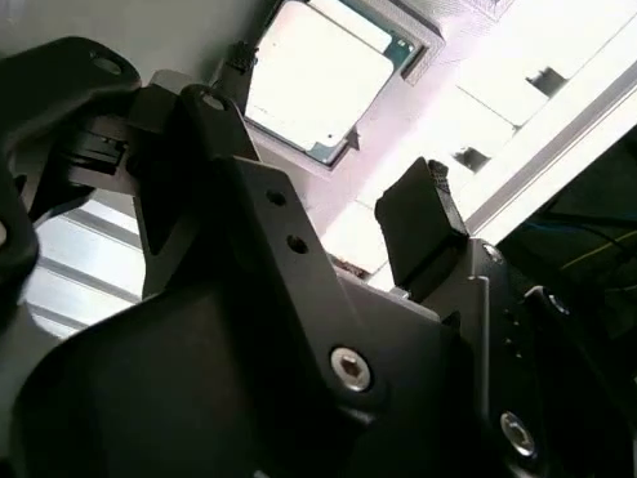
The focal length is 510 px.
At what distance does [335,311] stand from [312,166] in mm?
122

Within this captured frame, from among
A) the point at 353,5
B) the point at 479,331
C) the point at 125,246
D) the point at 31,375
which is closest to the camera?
the point at 31,375

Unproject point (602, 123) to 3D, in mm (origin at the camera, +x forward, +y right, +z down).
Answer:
(200, 109, -44)

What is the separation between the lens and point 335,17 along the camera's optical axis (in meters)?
0.16

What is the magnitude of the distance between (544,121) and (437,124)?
0.134 feet

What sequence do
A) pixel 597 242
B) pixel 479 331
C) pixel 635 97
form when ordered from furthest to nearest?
pixel 597 242 → pixel 635 97 → pixel 479 331

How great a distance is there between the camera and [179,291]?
77 millimetres

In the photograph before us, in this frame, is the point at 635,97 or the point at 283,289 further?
the point at 635,97

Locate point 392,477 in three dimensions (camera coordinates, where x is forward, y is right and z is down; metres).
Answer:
(0.070, 0.010, 0.032)

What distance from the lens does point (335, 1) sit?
0.16 m

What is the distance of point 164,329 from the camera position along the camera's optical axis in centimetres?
6.9

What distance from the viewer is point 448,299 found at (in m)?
0.12

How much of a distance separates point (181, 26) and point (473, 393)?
0.486 feet

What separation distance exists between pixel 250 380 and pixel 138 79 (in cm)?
7.2

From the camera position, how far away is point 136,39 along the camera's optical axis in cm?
17.2

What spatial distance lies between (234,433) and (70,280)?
0.22 metres

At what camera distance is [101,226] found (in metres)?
0.23

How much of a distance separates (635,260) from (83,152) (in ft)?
4.91

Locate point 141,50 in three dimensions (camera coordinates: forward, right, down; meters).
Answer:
(0.175, -0.062, -0.066)

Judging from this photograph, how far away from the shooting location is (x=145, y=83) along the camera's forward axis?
7.17 inches

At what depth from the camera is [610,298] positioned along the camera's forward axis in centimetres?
141.8

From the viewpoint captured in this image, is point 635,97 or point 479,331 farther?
point 635,97
